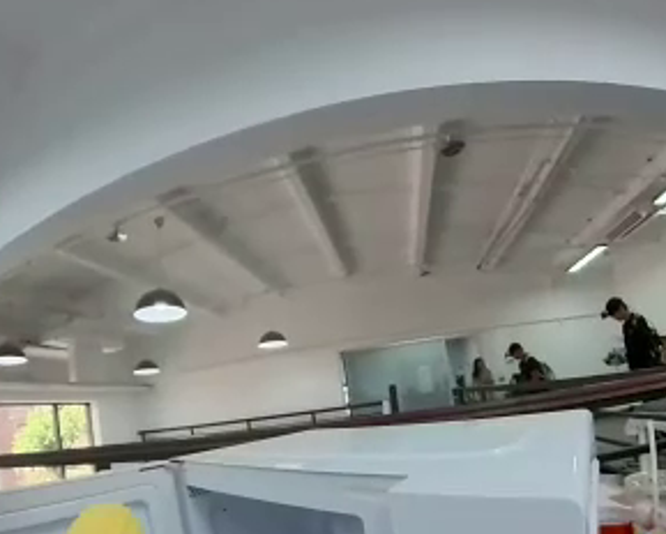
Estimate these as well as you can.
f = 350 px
Measure the straight-line distance from the surface at <404, 362> to the surface at <109, 199>. A rough figure will do.
~430 cm
Say the depth of the surface at <120, 355>. A rough figure will do.
~517 cm
The surface at <457, 521> is how far from the camera? A rough figure will do.
~13 cm
The surface at <109, 199> is it farther from camera than the surface at <86, 311>? True or false?
False
Using depth, how far is the surface at <63, 279> from the surface at <120, 355>? A rough figure will do.
~167 cm
How far is the surface at <63, 279> from where the picture was taken? A rough figure will do.
~418 cm
